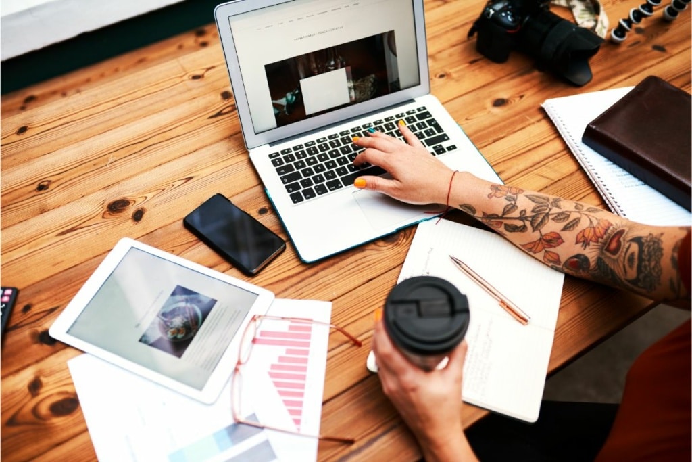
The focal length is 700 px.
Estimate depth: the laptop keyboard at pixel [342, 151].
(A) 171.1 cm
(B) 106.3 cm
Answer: B
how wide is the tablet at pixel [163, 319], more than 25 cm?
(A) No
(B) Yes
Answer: A
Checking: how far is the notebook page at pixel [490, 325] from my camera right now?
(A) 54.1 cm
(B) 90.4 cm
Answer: B
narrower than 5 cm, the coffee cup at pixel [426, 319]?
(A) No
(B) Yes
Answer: A
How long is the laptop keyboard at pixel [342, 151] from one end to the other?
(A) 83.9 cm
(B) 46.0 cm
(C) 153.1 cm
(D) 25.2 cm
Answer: D
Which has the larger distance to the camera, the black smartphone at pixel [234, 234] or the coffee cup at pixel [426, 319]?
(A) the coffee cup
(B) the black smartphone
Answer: B
